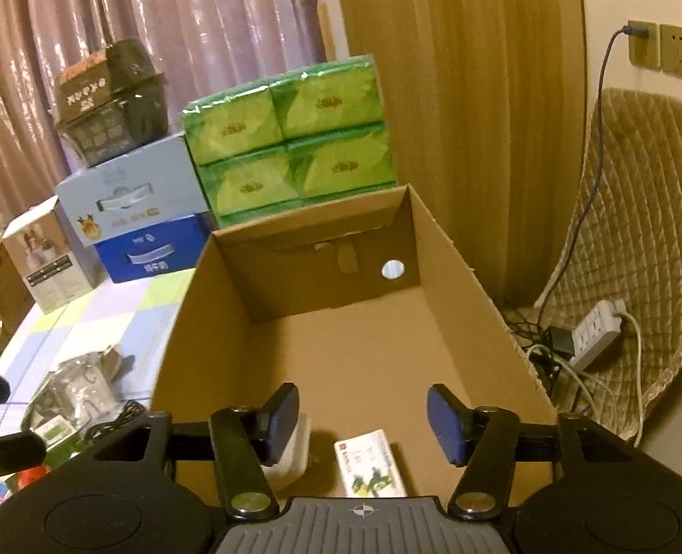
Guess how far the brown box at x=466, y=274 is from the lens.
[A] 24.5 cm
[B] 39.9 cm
A
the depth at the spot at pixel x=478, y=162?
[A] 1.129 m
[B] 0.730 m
B
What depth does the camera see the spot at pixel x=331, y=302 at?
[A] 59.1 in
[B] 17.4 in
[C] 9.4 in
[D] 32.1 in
B
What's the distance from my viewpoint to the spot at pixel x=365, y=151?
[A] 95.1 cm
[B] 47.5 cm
B
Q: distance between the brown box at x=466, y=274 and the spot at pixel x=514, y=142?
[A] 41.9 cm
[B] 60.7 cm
B
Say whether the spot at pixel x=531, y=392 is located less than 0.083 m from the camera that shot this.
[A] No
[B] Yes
A
